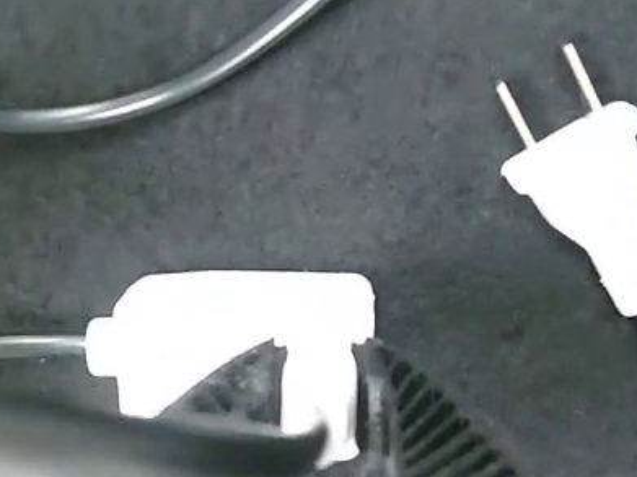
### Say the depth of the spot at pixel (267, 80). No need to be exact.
14cm

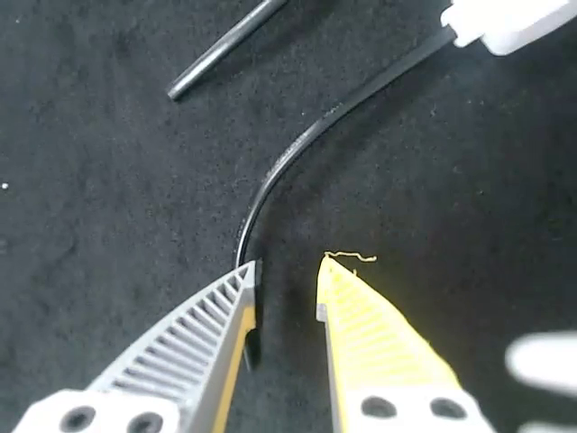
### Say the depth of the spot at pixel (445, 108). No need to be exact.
13cm

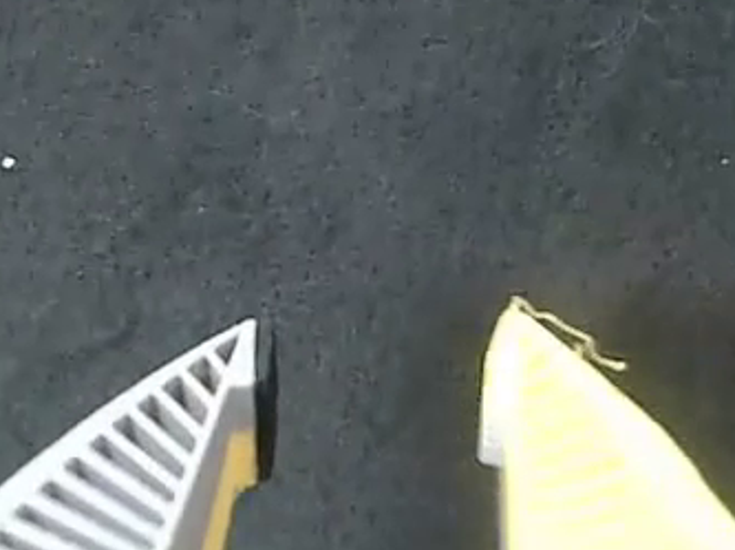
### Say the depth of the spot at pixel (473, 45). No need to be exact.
16cm

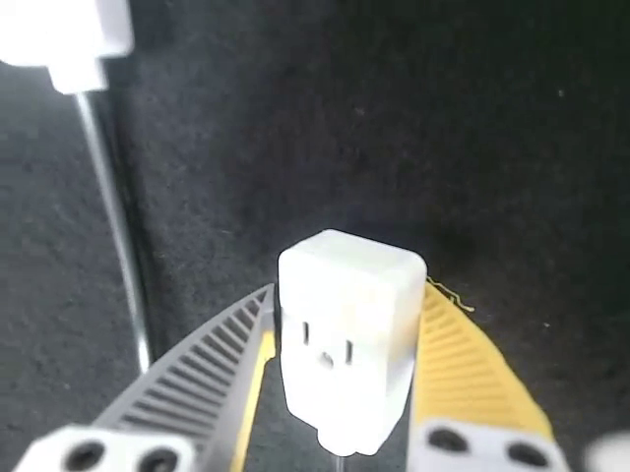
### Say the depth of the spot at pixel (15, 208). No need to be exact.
13cm

